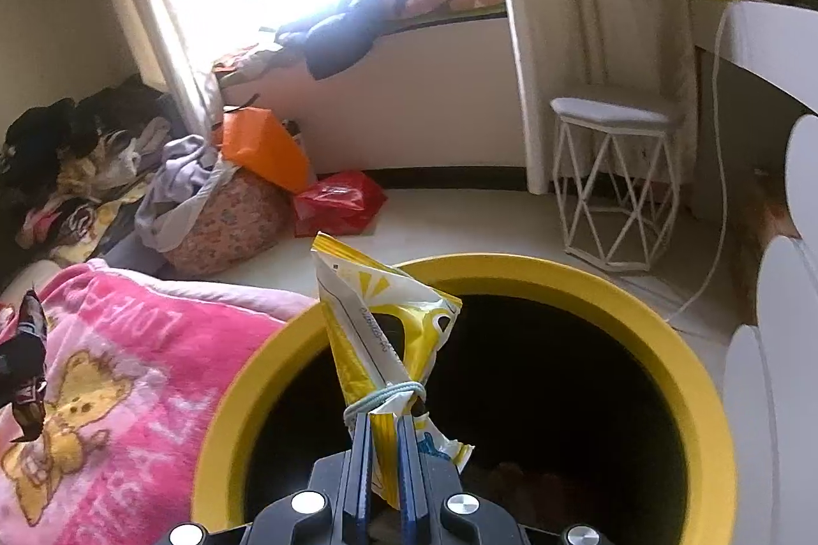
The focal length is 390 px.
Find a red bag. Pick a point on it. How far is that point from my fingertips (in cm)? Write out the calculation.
Where the fingertips would meet: pixel (387, 438), depth ≈ 12.9 cm
Red bag: pixel (339, 205), depth ≈ 140.6 cm
Forward = object depth − fingertip depth = 140.6 − 12.9 = 127.7 cm
Right of the fingertips ≈ -16.9 cm
Down from the fingertips ≈ -49.9 cm
Total distance = √(forward² + right² + down²) = √(127.7² + (-16.9)² + (-49.9)²) = 138.1 cm
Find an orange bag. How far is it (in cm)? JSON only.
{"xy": [257, 142], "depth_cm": 131.5}
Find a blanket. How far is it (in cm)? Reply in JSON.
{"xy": [150, 395], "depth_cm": 30.6}
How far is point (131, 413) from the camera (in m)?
0.292
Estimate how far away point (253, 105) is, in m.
1.425
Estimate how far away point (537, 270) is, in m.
0.235
